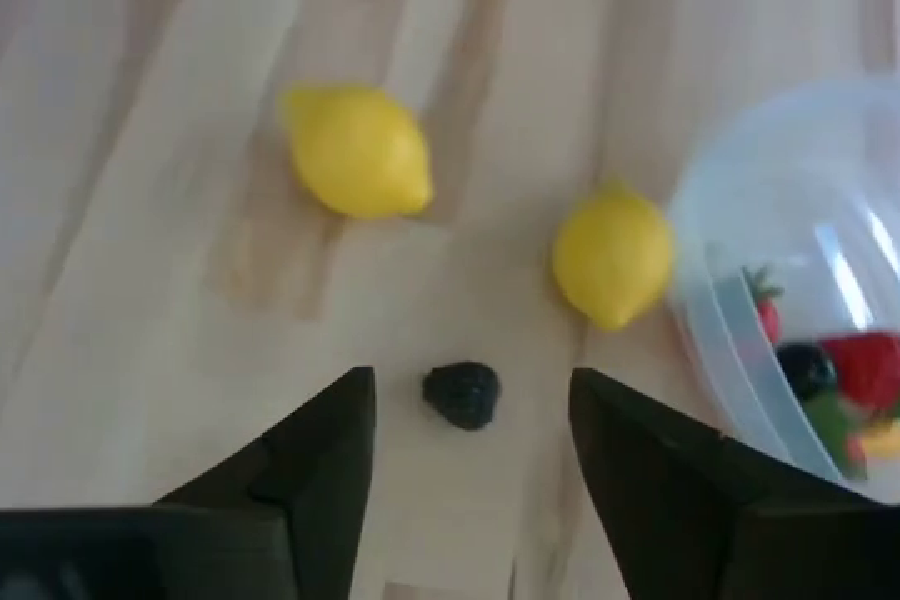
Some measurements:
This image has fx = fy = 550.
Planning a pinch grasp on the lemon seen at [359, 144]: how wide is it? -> Around 4.5 centimeters.
